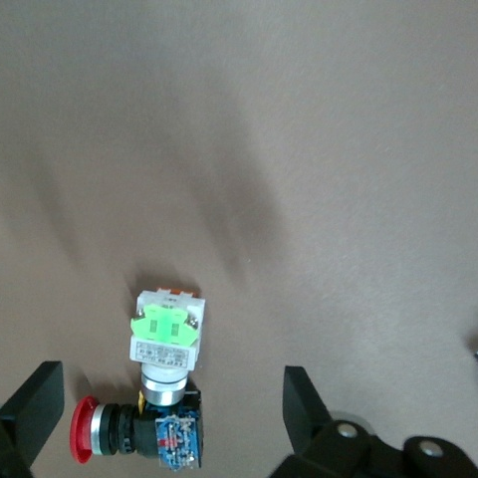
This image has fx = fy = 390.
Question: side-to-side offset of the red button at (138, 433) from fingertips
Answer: Measured left/right from the fingertips, the red button at (138, 433) sits 2.5 cm left.

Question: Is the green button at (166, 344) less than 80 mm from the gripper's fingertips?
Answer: Yes.

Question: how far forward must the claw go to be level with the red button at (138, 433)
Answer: Looking down the gripper's axis, the fingertips are behind the red button at (138, 433) by 5.6 cm.

